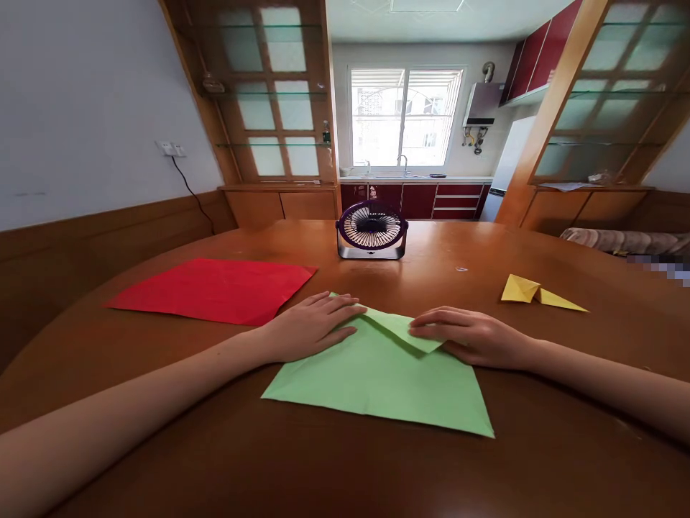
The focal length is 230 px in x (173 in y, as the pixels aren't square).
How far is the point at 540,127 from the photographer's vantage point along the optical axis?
1466 millimetres

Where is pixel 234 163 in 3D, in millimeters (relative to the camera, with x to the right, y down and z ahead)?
(-882, -1030, 1964)

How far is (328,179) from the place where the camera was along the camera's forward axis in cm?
193.8

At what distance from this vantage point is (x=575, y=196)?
5.125 feet

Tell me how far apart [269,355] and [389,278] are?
286 millimetres

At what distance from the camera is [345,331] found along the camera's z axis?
300 millimetres

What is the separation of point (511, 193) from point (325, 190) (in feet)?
5.013

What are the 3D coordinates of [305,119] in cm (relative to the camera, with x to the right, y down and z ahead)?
(-26.5, -129.3, 164.7)

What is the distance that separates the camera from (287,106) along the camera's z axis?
1.613 m

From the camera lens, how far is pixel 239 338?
25.9cm

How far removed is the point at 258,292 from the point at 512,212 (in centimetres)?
213.1

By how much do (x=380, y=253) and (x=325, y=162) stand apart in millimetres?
1687

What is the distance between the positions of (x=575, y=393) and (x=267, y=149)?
7.304 ft

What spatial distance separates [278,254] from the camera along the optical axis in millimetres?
601

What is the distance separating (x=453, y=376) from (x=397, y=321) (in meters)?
0.101

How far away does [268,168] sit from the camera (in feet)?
6.427

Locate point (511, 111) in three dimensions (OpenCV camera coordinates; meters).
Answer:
(2.129, -2.489, 2.763)

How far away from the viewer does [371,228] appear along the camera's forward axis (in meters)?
0.521
